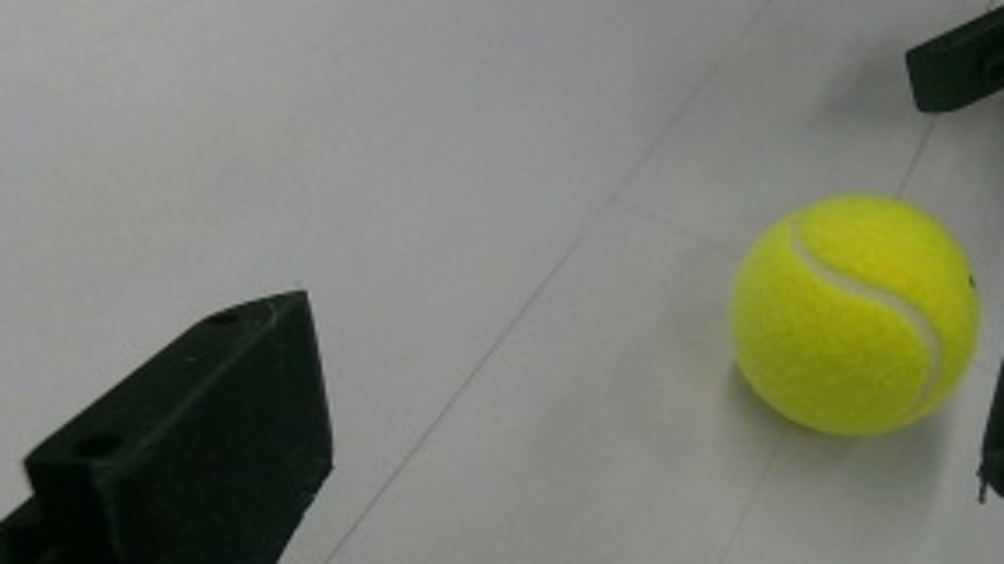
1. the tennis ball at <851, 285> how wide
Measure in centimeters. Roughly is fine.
The tennis ball at <851, 285> is approximately 6 centimeters in width.
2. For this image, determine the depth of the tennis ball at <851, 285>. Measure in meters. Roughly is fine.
The distance from the camera to the tennis ball at <851, 285> is 0.18 meters.
